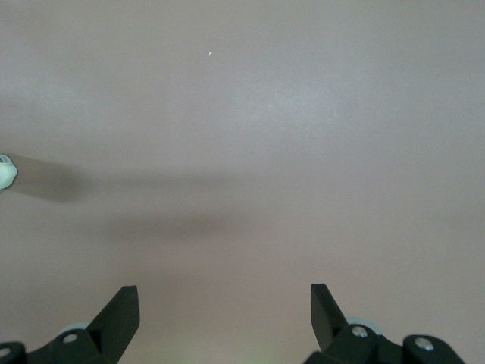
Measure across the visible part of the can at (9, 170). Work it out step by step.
Actual span ≈ 6.0 cm
Endpoints: (9, 156), (9, 186)
Span in the image = 186 - 156 = 30 px
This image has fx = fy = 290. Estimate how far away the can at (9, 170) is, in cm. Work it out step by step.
Depth = focal length × actual span / span in the image = 290 × 6.0 / 30 = 58.0 cm
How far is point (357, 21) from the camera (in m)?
0.55
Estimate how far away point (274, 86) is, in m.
0.57
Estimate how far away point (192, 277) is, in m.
0.63
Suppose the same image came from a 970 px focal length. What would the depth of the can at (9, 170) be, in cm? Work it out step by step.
Depth = focal length × actual span / span in the image = 970 × 6.0 / 30 = 194.0 cm
